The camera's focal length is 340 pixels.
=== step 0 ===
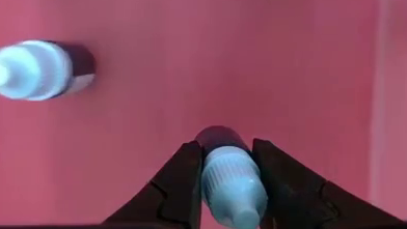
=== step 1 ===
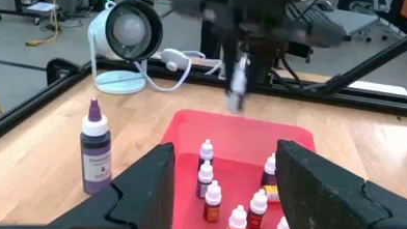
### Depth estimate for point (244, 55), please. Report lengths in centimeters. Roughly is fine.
Point (244, 55) sits about 36 cm away.

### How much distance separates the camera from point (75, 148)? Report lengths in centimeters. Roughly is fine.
The depth is 49 cm.

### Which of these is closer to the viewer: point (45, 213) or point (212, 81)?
Point (45, 213) is in front.

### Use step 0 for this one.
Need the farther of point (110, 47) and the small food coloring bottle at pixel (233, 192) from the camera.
Point (110, 47) sits farther back.

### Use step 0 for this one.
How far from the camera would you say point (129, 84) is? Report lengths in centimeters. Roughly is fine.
Roughly 13 cm from the viewpoint.

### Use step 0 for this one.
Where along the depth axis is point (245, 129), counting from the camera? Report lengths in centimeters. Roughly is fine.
Somewhere near 13 cm.

